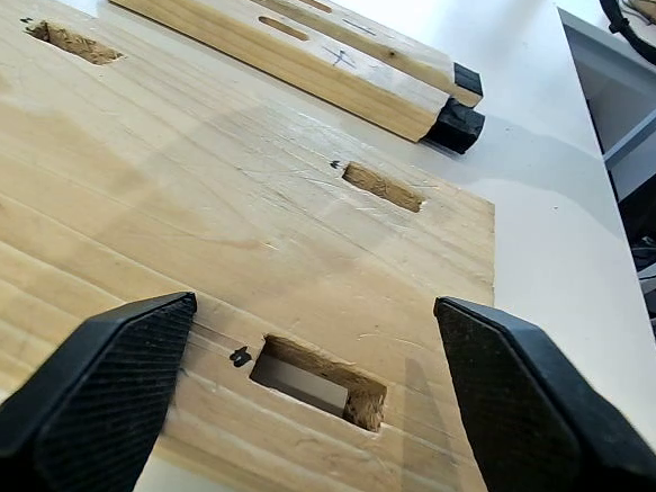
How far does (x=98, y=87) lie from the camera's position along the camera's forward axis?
5.42 inches

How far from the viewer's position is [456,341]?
0.09m

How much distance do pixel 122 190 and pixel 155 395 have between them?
0.227ft

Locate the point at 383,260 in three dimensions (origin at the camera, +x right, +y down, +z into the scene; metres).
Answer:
(0.019, 0.005, 0.120)

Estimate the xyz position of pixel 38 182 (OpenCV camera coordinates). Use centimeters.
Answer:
(-8.8, -1.9, 10.5)

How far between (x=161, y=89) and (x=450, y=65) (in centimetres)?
19.7

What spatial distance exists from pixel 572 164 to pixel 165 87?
26.9 centimetres

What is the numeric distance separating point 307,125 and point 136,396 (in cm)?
12.9

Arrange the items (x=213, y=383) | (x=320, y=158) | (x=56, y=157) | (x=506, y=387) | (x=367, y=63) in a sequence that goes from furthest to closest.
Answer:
(x=367, y=63)
(x=320, y=158)
(x=56, y=157)
(x=213, y=383)
(x=506, y=387)

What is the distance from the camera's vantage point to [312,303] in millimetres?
105

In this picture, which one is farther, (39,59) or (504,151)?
(504,151)

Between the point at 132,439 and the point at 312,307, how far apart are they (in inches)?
2.18

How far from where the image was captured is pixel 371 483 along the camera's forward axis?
0.258ft

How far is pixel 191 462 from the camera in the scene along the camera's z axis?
0.251 ft

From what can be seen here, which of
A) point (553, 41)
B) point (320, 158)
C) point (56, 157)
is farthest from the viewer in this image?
point (553, 41)

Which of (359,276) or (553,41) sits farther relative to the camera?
(553,41)

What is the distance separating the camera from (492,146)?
241 millimetres

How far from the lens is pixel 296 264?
11.1 cm

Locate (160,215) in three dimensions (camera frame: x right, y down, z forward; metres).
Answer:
(-0.054, -0.010, 0.110)

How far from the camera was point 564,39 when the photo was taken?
0.44 m

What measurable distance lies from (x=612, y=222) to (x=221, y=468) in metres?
0.27

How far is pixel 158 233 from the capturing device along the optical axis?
4.18 inches

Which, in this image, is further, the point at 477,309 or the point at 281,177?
the point at 281,177
